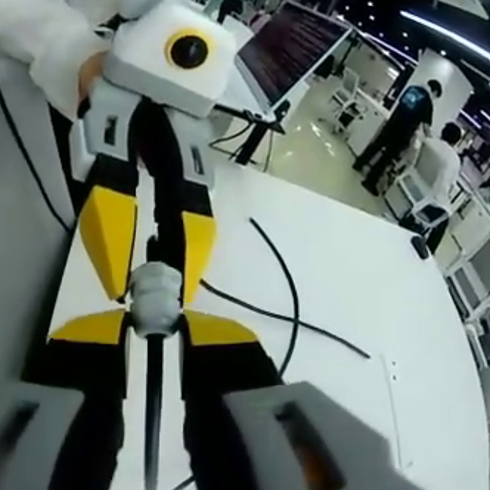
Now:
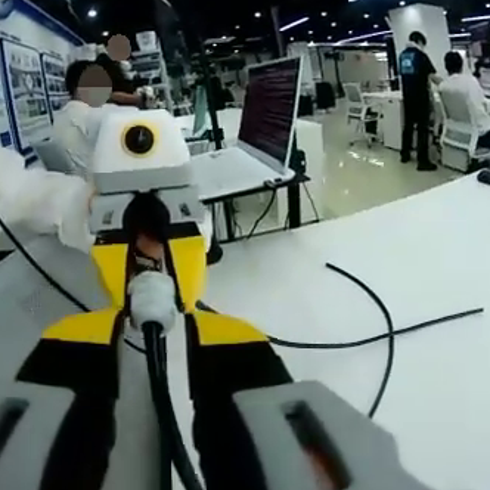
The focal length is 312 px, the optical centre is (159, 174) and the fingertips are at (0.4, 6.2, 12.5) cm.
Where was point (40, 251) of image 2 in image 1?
[3, 74]
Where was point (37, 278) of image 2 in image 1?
out of view
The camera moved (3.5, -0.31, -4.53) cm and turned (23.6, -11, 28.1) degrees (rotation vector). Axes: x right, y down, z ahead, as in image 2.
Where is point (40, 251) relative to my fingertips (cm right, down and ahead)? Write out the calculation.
Same point in image 1: (3, 74)
Lens distortion: too large to triangulate
Depth ≈ 31.1 cm
Right of the camera ≈ -12.7 cm
Down from the camera ≈ 8.3 cm
From the fingertips = (right, down, depth) − fingertips = (-12.7, 8.3, 31.1) − (0.4, 6.2, 12.5) = (-13.1, 2.1, 18.6) cm
Is that point where the fingertips would close? no
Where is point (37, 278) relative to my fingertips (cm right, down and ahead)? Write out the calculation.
Same point in image 1: out of view, so can't triangulate
Depth ≈ 29.0 cm
Right of the camera ≈ -12.5 cm
Down from the camera ≈ 10.6 cm
From the fingertips = (right, down, depth) − fingertips = (-12.5, 10.6, 29.0) − (0.4, 6.2, 12.5) = (-12.9, 4.4, 16.5) cm
Is that point where the fingertips would close? no
